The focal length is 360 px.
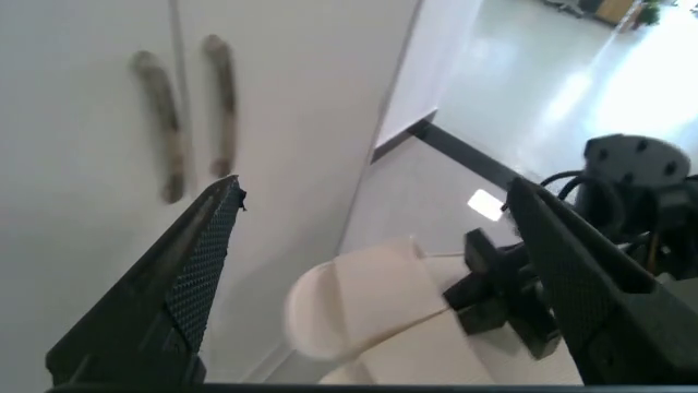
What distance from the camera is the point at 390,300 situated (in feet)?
0.98

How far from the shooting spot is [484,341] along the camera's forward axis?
29.6 centimetres

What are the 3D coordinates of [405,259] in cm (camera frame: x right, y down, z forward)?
(5.2, 5.2, 33.2)

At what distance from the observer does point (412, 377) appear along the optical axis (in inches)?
10.06

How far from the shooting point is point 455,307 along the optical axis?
0.957 ft

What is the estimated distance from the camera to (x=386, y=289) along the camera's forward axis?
0.31 m

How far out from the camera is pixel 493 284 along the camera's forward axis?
28.0 centimetres

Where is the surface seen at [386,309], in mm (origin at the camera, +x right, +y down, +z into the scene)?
(31, 88, 295)

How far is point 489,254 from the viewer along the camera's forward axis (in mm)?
286

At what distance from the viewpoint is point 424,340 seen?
0.27 m

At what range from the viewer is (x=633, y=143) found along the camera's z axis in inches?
9.56

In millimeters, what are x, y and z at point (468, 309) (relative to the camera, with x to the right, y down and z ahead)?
(97, 87, 289)
